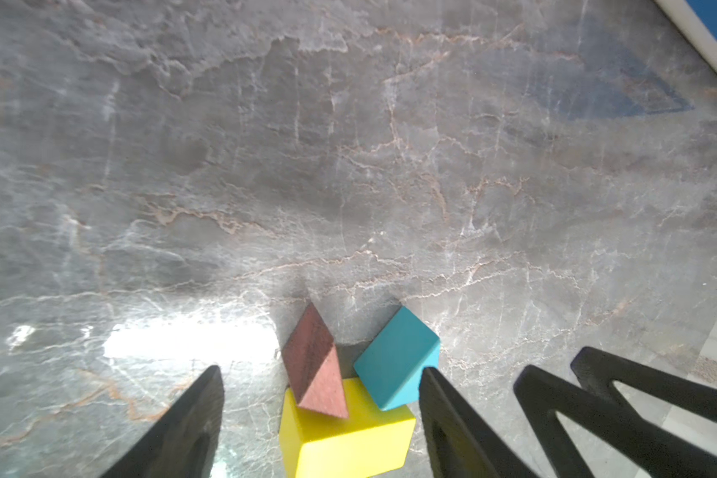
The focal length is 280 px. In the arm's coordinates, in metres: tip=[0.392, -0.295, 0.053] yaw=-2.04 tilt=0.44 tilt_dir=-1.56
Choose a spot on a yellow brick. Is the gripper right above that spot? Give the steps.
Yellow brick: at (359, 447)
Going straight down, the gripper lands at: (285, 317)
Error right in the image ≈ 0.023 m
Error up in the image ≈ -0.050 m
Image right, in the arm's axes = (cos(yaw), sin(yaw)) = (cos(-2.04), sin(-2.04)) = (-0.452, -0.892)
Image up, in the arm's axes = (-sin(yaw), cos(yaw)) = (0.892, -0.452)
Move = error right × image right + error up × image up = 0.023 × (-0.452, -0.892) + (-0.050) × (0.892, -0.452) = (-0.055, 0.002) m
Goal = tip + move = (0.392, -0.295) + (-0.055, 0.002) = (0.337, -0.293) m
Distance to move = √((-0.055)² + 0.002²) = 0.055 m
Lined up (within 0.02 m)? 0.055 ≥ 0.02, so no
